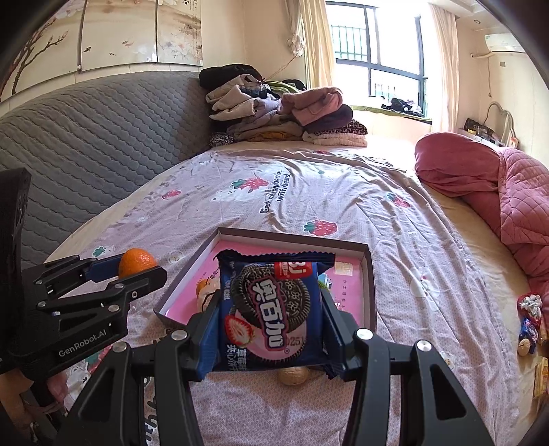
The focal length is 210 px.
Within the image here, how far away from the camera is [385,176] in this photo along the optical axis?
63.4 cm

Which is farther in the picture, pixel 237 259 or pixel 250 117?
pixel 250 117

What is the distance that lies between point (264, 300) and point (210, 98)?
1.494 metres

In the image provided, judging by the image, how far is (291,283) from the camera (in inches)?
3.96

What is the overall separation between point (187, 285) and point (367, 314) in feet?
0.954

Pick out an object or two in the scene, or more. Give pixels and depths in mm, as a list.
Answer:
- cookie packet (270,308): 96 mm

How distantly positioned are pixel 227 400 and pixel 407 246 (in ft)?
1.394

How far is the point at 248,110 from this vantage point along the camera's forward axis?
107.0cm

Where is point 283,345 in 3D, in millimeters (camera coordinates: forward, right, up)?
(88, 5, -49)

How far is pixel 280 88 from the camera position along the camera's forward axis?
57.04 inches

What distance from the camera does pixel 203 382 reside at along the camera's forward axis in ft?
0.670

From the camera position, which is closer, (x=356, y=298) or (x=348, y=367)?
(x=348, y=367)

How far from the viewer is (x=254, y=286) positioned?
10.2 centimetres

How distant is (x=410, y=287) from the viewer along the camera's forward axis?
0.983 ft

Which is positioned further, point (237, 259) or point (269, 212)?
point (269, 212)

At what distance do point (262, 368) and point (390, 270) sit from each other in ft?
1.094

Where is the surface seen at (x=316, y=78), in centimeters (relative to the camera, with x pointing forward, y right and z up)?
(187.2, 51.0, 187.9)

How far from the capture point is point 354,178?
0.628 meters
